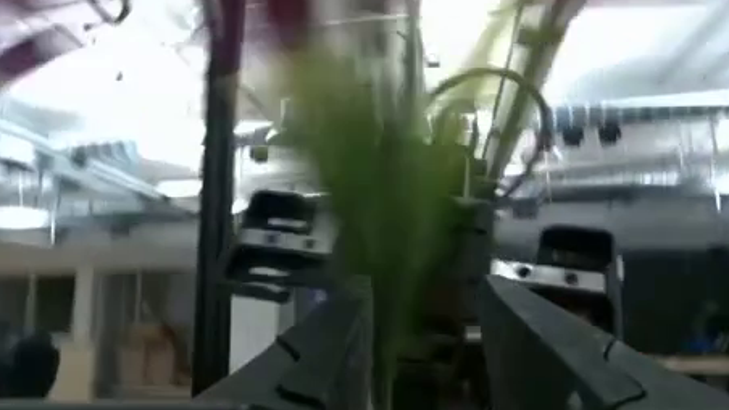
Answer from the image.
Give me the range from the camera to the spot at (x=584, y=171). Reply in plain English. 4.68 meters.
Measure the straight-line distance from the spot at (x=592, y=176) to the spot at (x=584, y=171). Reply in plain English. Around 0.08 meters, point to point.
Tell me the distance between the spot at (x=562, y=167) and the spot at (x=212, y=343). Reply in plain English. 4.59 meters
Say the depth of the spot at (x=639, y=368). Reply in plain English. I'd say 0.06 meters.
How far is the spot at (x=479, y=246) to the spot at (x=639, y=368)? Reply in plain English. It's about 0.17 meters.
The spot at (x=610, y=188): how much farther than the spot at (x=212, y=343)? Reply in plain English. It's 3.95 meters farther away.
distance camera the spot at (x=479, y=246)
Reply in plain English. That's 0.23 meters.
